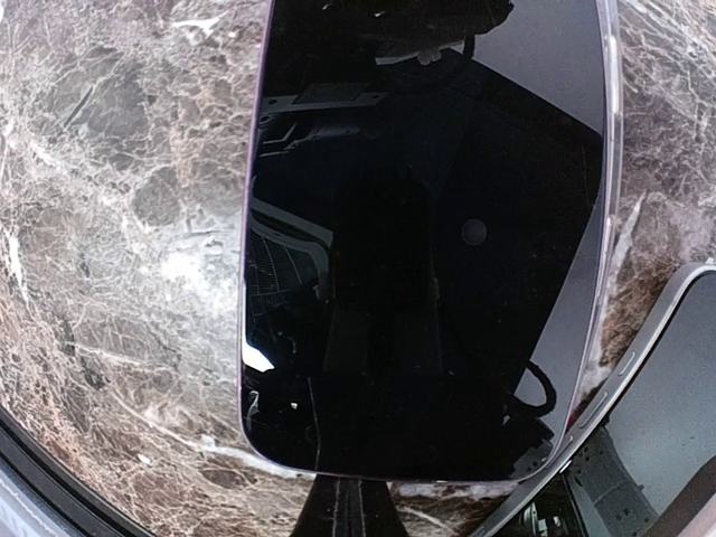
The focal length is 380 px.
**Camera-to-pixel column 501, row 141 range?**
64 millimetres

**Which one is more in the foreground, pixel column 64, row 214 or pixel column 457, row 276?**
pixel column 457, row 276

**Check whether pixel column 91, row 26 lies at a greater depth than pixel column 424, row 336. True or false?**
true

